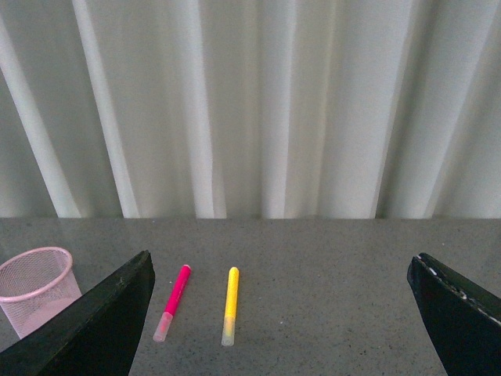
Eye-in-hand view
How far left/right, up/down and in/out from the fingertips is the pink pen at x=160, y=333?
left: 127 mm; down: 295 mm; forward: 183 mm
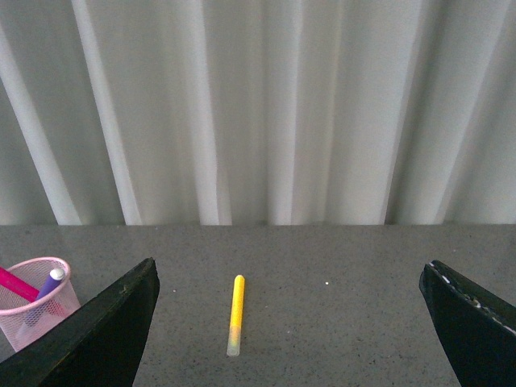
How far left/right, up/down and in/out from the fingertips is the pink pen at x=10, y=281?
left: 300 mm; down: 203 mm; forward: 197 mm
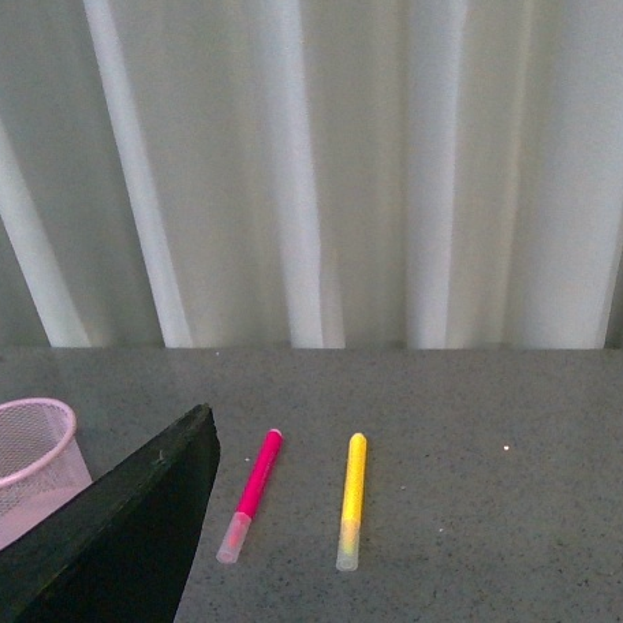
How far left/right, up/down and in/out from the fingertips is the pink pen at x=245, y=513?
left: 122 mm; down: 293 mm; forward: 214 mm
